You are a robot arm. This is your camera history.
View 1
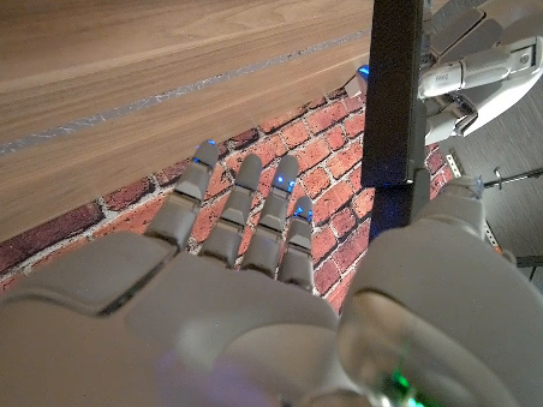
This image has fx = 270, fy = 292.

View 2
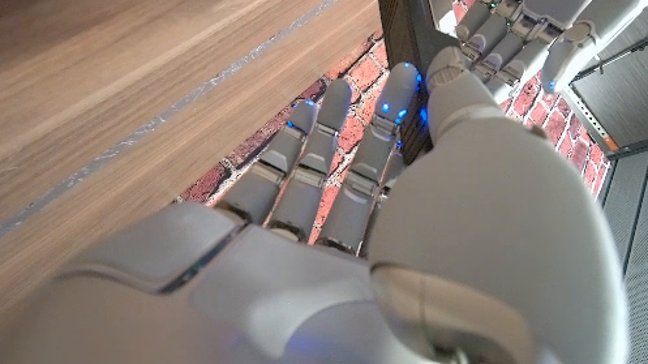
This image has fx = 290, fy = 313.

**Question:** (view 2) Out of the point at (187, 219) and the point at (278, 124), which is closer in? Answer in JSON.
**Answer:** {"value": "point at (187, 219)"}

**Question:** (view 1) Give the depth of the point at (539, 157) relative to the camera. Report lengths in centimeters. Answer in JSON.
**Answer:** {"value_cm": 150.1}

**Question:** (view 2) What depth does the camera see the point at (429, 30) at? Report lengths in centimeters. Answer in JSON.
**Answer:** {"value_cm": 12.9}

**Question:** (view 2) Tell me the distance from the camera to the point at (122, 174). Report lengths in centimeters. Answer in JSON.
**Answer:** {"value_cm": 35.1}

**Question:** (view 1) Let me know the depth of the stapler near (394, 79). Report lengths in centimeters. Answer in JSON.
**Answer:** {"value_cm": 17.1}

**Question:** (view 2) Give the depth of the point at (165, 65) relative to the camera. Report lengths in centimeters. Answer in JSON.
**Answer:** {"value_cm": 26.8}

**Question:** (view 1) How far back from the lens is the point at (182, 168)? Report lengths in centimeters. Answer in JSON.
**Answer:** {"value_cm": 60.4}

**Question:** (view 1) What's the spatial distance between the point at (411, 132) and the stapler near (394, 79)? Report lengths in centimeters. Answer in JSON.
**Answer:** {"value_cm": 3.5}

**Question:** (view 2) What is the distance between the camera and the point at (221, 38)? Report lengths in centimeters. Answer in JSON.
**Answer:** {"value_cm": 29.6}

